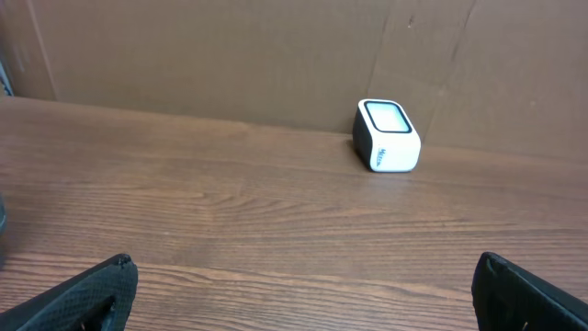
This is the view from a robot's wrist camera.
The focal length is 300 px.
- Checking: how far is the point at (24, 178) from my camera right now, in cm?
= 37.9
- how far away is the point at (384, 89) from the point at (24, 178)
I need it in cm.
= 59.3
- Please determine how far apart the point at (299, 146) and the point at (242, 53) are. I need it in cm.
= 21.3
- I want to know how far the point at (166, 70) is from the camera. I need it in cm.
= 59.9
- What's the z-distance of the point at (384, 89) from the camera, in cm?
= 59.5
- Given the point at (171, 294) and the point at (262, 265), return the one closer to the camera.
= point at (171, 294)
